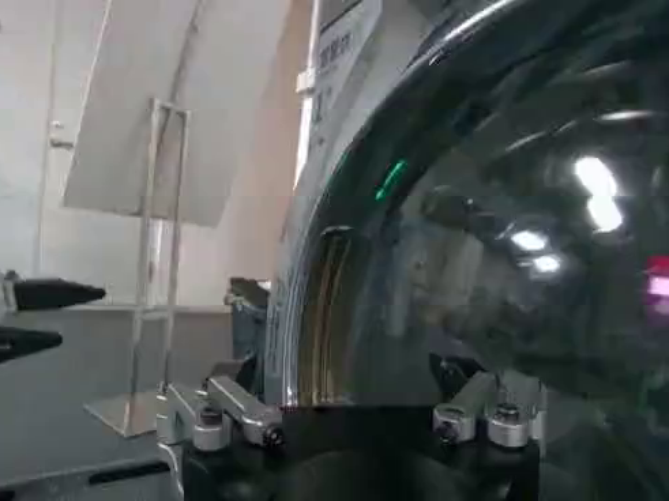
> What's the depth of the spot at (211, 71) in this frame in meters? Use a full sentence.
In this image, the depth of the spot at (211, 71) is roughly 1.52 m.
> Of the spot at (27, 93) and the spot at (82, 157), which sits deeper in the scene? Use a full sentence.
Between the spot at (27, 93) and the spot at (82, 157), the object deeper in the scene is the spot at (27, 93).
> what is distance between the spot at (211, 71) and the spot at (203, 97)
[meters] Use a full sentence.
The Euclidean distance from the spot at (211, 71) to the spot at (203, 97) measures 0.09 m.
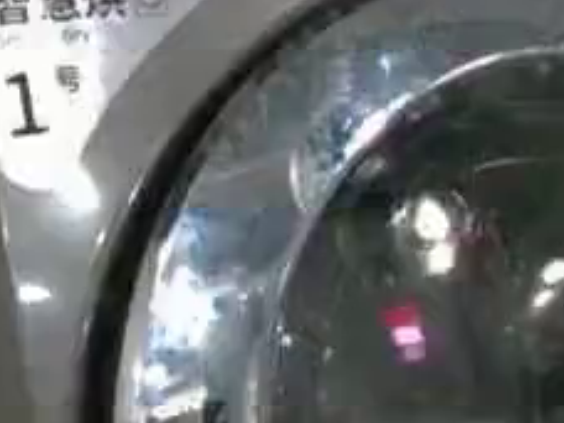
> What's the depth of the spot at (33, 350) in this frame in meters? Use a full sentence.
In this image, the depth of the spot at (33, 350) is roughly 0.42 m.
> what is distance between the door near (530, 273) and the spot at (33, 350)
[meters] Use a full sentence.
The Euclidean distance from the door near (530, 273) to the spot at (33, 350) measures 0.27 m.
